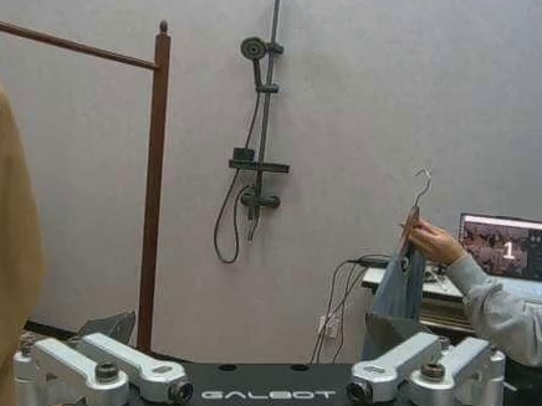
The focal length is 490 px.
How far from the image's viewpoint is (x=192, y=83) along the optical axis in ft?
7.974

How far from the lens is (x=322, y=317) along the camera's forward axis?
229.1cm

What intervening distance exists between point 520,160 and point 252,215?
113.7 centimetres

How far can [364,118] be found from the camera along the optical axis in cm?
220.7

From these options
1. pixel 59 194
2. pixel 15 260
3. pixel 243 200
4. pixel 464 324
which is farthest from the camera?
pixel 59 194

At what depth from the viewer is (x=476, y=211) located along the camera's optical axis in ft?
6.868

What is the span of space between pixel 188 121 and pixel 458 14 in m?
1.293

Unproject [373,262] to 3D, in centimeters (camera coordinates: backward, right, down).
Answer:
(-197.4, 40.3, 23.7)

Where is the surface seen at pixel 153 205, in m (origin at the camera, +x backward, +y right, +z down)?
(-1.597, -0.392, 0.008)

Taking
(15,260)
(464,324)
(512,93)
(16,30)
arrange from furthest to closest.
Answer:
(512,93)
(464,324)
(16,30)
(15,260)

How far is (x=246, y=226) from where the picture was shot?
2374 mm

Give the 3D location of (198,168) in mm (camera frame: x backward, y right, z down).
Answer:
(-2438, -368, -175)

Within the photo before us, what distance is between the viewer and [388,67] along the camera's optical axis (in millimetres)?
2169

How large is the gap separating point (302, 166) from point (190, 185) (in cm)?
58.0

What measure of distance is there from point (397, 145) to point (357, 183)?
0.763 ft

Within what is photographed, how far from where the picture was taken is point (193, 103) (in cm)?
243.2

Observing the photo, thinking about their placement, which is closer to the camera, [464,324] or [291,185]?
[464,324]

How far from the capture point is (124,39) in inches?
99.66

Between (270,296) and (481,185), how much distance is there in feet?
3.447

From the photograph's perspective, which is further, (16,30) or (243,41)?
(243,41)

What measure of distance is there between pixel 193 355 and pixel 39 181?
52.25 inches

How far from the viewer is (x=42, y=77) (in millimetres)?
2694
